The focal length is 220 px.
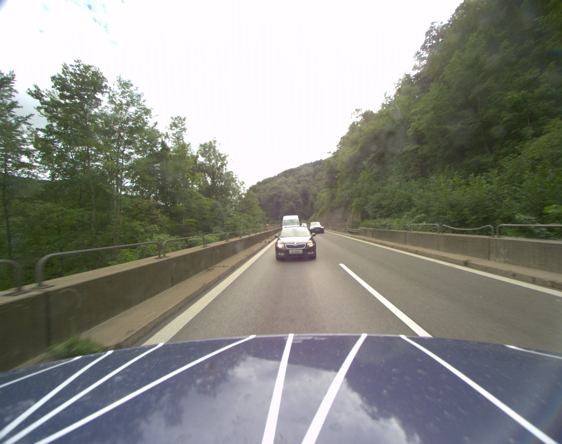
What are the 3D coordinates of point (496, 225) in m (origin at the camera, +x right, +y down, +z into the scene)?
(9.55, 0.16, 9.09)

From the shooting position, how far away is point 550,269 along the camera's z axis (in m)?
4.72

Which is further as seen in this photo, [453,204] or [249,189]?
[249,189]

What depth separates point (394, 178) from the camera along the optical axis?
68.7 ft

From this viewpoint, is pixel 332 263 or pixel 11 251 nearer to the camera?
pixel 332 263

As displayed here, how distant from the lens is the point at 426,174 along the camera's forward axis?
20.7 metres

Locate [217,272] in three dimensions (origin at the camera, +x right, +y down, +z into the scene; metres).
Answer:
(-2.13, 1.71, 7.40)

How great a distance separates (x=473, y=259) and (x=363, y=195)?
20.2 m

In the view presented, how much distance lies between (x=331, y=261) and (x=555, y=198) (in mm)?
10200

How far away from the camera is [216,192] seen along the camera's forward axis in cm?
4441

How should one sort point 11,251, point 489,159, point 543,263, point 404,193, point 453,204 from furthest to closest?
point 11,251, point 404,193, point 489,159, point 453,204, point 543,263

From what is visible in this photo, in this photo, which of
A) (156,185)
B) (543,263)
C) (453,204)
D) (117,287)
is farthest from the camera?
(156,185)

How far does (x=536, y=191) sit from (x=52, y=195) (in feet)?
126

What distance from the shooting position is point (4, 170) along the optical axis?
20.4 metres

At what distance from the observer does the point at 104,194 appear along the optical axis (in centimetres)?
2249

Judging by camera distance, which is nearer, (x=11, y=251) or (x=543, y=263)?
(x=543, y=263)

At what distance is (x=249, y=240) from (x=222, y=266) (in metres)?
5.60

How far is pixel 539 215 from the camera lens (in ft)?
25.9

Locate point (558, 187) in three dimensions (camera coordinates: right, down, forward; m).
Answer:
(10.73, -1.31, 7.84)

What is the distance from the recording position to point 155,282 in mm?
4651

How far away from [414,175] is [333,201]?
54.8 feet

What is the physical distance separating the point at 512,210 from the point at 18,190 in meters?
43.0

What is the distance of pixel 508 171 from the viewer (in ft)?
41.1
